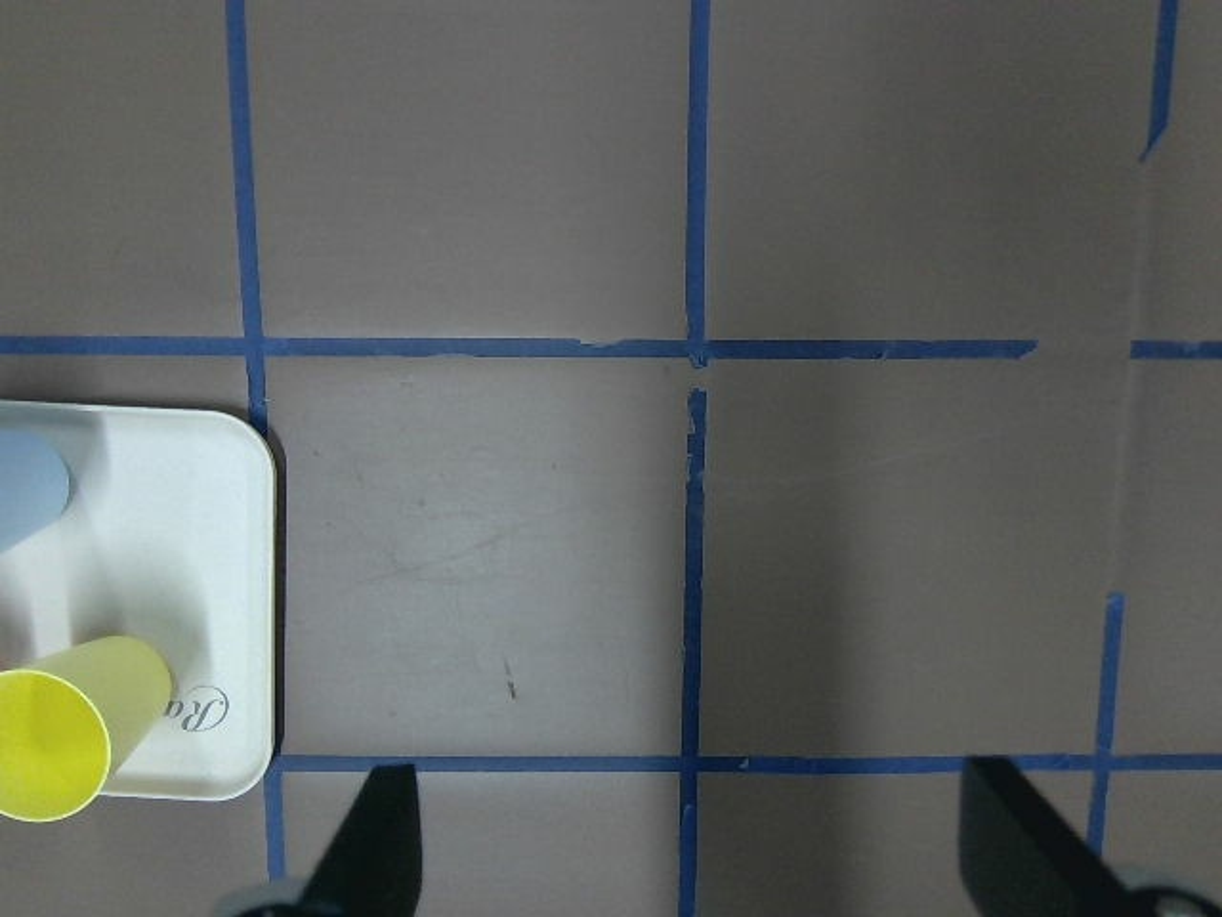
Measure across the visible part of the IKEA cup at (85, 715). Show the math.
Real size ≈ 8.2 cm
Endpoints: (85, 644), (85, 805)
Size in the image = 805 - 644 = 161 px
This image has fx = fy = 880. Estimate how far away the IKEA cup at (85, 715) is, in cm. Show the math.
Depth = focal length × real size / size in the image = 880 × 8.2 / 161 = 44.8 cm
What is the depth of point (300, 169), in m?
0.46
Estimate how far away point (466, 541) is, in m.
0.49
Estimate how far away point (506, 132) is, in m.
0.46
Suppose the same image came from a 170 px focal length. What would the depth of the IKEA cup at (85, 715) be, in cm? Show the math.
Depth = focal length × real size / size in the image = 170 × 8.2 / 161 = 8.7 cm
